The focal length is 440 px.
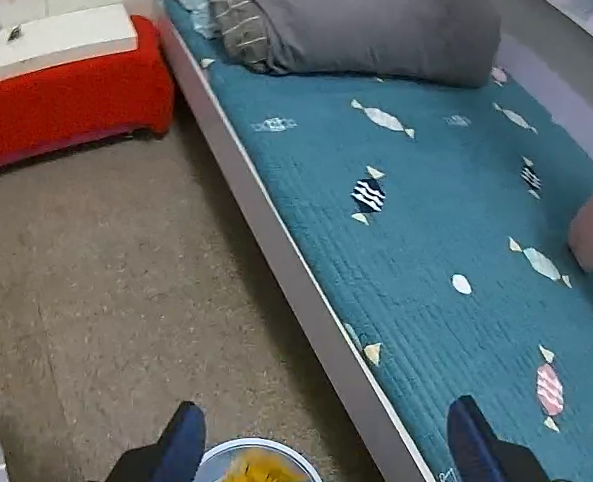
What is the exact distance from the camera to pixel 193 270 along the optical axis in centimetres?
113.9

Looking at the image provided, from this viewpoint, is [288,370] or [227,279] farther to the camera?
[227,279]

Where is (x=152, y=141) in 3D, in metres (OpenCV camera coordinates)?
(-0.491, -0.349, 1.410)

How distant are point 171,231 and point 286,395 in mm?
563

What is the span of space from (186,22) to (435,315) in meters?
1.062

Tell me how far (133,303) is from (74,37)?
0.807 meters

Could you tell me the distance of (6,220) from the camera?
1.099 meters

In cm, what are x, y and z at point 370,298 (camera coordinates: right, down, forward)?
(11.9, 9.2, 68.2)

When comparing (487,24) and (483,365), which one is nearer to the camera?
(483,365)

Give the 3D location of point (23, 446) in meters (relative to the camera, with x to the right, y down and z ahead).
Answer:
(-0.628, 0.435, 0.755)

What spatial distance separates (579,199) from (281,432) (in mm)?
1034

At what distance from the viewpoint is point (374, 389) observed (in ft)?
2.020

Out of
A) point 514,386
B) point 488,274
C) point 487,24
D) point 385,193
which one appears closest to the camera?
point 514,386

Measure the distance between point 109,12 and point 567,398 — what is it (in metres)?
1.628

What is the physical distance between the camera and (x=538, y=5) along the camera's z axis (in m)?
1.280

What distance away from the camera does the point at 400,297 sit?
2.284ft

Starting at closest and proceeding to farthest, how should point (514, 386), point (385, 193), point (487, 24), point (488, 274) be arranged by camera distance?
1. point (514, 386)
2. point (488, 274)
3. point (385, 193)
4. point (487, 24)

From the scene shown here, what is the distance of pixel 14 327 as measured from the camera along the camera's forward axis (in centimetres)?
92.0

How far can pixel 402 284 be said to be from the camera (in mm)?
717

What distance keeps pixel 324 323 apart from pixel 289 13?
0.702 meters

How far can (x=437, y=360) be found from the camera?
2.080ft

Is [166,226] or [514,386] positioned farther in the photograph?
[166,226]

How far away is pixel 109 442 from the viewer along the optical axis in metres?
0.818
